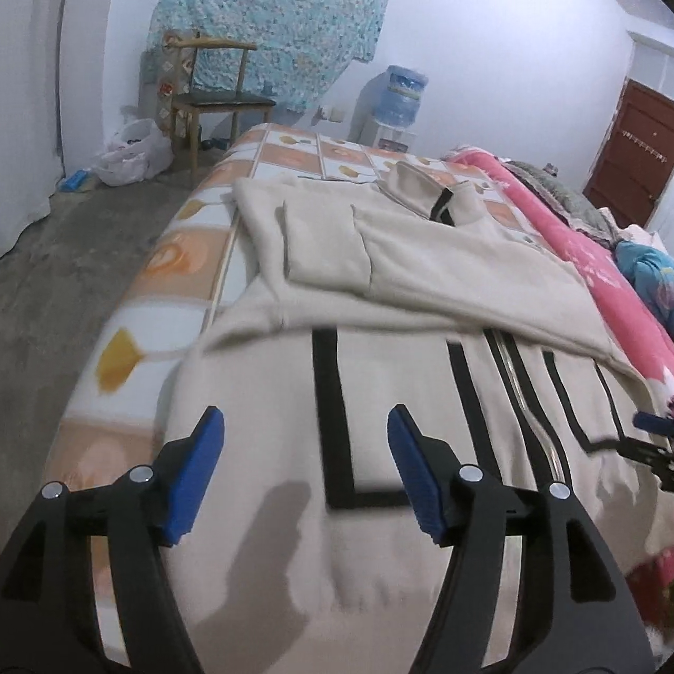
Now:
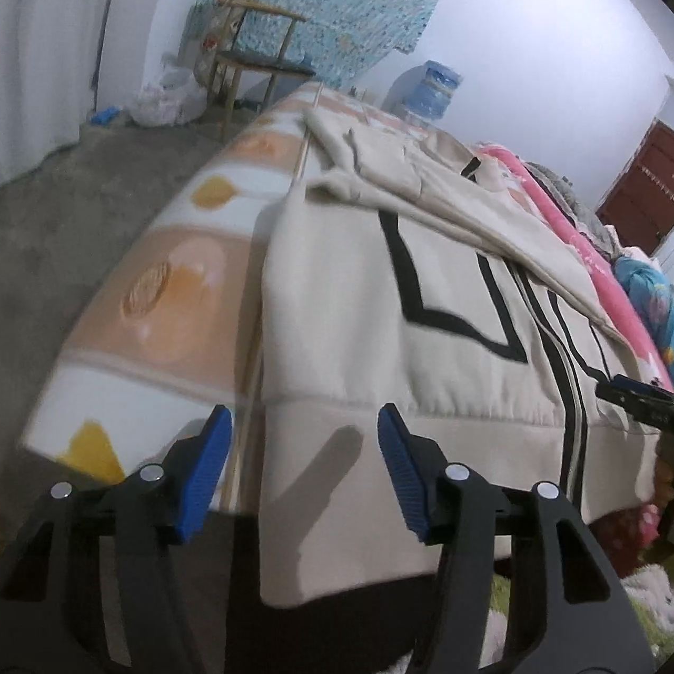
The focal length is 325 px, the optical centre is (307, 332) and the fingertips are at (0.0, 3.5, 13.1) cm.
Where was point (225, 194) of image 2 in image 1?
[129, 361]
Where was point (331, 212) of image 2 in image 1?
[248, 358]
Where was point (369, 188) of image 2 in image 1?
[301, 298]
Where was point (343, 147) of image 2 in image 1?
[270, 238]
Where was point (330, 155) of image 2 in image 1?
[257, 252]
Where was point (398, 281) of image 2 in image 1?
[323, 457]
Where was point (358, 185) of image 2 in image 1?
[283, 304]
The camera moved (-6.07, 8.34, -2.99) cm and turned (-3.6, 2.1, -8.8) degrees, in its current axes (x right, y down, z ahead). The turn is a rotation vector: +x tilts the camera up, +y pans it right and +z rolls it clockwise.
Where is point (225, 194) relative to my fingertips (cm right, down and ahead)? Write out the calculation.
In image 1: (129, 361)
Lens distortion: too large to triangulate
Depth by eye: about 20.1 cm
Right of the camera: about -5.5 cm
Down from the camera: about -9.3 cm
From the fingertips = (right, down, depth) - fingertips = (-5.5, -9.3, 20.1) - (0.0, 3.5, 13.1) = (-5.5, -12.8, 7.0) cm
Between the fingers? no
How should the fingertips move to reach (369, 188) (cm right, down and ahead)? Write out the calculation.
In image 1: (301, 298)
Lens distortion: too large to triangulate
Depth by eye: about 24.1 cm
Right of the camera: about 5.1 cm
Down from the camera: about -11.7 cm
From the fingertips = (right, down, depth) - fingertips = (5.1, -11.7, 24.1) - (0.0, 3.5, 13.1) = (5.1, -15.2, 11.0) cm
Between the fingers? no
